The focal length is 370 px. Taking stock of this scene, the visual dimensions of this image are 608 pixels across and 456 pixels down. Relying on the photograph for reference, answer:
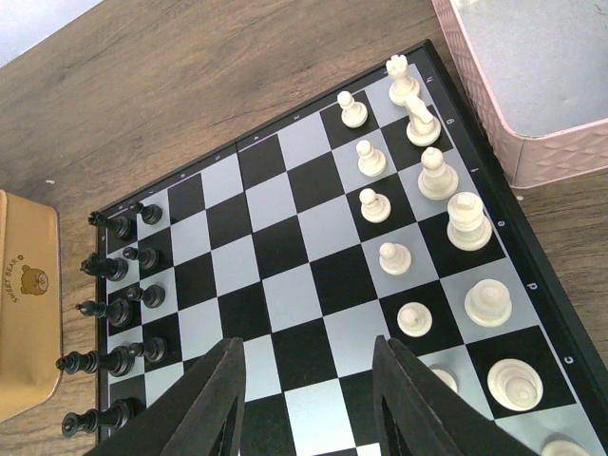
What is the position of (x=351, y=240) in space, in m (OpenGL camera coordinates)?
(0.027, -0.007, -0.205)

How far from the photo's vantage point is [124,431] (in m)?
0.054

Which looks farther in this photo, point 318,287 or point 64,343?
point 64,343

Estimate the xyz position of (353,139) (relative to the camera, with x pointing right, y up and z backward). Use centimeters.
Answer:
(3.1, 5.4, -22.4)

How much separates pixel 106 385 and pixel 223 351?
21.4cm

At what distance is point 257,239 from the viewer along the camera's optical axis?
23.1cm

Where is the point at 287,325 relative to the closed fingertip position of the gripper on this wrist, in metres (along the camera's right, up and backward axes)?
(-0.010, -0.020, -0.111)

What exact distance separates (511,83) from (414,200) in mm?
90

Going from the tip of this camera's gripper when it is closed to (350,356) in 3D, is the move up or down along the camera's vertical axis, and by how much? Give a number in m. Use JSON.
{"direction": "down", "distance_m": 0.031}

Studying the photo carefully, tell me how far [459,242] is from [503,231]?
0.022m

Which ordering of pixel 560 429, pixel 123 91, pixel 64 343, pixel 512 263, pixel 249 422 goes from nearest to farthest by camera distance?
pixel 560 429 → pixel 512 263 → pixel 249 422 → pixel 64 343 → pixel 123 91

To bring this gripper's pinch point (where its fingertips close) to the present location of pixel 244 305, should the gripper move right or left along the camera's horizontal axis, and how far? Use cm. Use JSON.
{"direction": "left", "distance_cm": 3.6}

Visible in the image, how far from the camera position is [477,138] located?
19.2 centimetres

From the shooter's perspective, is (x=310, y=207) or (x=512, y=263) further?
(x=310, y=207)

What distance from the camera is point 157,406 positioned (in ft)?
0.198

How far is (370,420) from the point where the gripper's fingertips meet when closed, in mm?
102

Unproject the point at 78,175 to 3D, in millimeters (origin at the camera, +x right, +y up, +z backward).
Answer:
(-221, 52, -362)

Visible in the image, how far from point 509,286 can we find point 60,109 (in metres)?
0.472

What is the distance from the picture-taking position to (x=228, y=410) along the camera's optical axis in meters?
0.081

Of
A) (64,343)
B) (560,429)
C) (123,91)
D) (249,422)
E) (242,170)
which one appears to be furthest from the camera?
(123,91)

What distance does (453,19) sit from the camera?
19.1 centimetres

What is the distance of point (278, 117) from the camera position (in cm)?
25.5

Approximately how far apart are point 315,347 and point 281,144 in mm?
130

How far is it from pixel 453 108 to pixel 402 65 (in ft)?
0.124

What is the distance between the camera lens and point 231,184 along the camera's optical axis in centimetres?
25.4

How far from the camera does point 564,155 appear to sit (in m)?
0.161

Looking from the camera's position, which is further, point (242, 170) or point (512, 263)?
point (242, 170)
